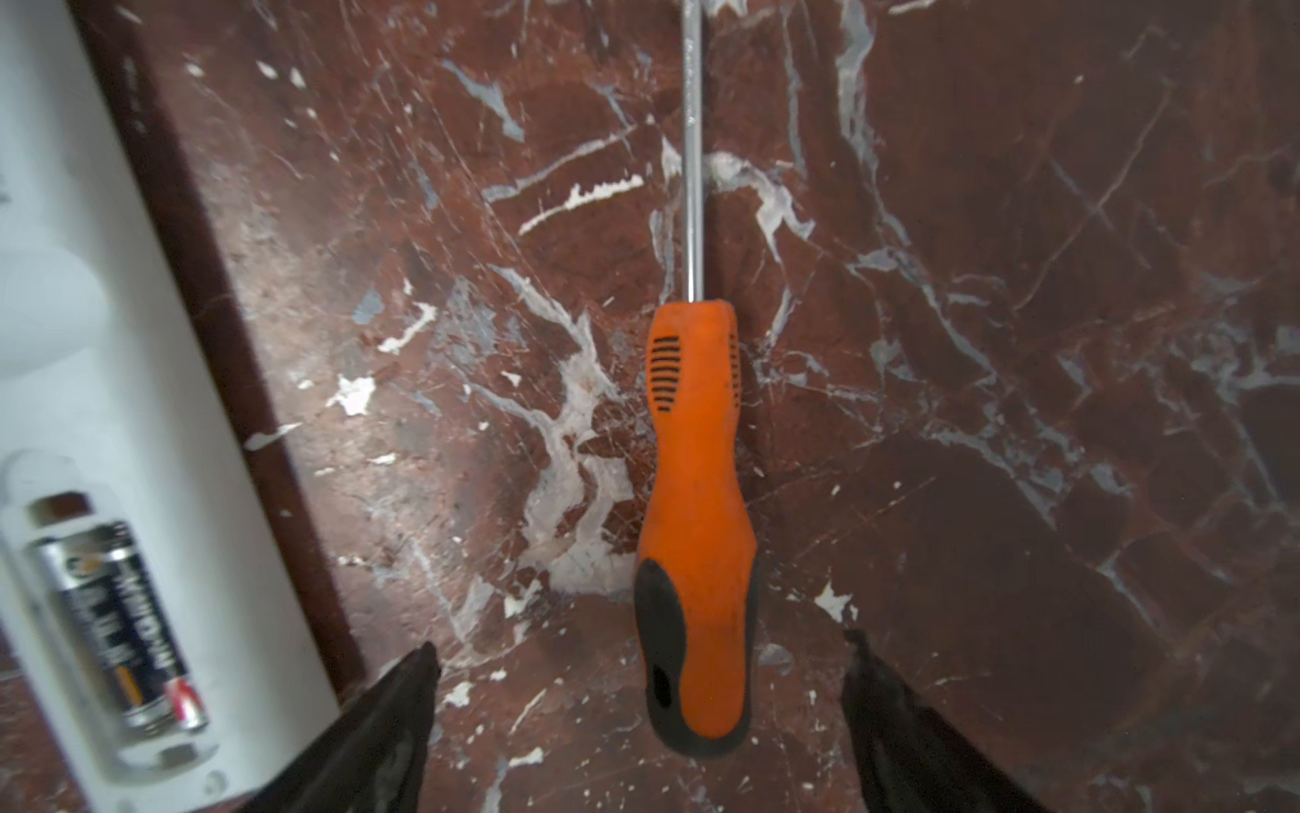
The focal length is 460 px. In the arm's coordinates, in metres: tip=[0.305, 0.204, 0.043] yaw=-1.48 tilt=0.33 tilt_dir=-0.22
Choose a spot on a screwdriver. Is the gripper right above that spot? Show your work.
Screwdriver: pixel (692, 588)
Where the gripper would land: (616, 583)
Offset right in the picture: about 0.015 m
Offset up in the picture: about 0.013 m
Picture right, in the arm's axes = (cos(yaw), sin(yaw)) = (cos(-1.48), sin(-1.48)) = (0.091, -0.996)
Picture up, in the arm's axes = (-sin(yaw), cos(yaw)) = (0.996, 0.091)
Move = offset right * picture right + offset up * picture up = 0.015 * (0.091, -0.996) + 0.013 * (0.996, 0.091) = (0.014, -0.014) m
New position = tip + move = (0.305, 0.204) + (0.014, -0.014) = (0.319, 0.190) m
Distance to move = sqrt(0.014^2 + (-0.014)^2) = 0.01980 m
Lined up (within 0.02 m)? 0.01980 < 0.02, so yes
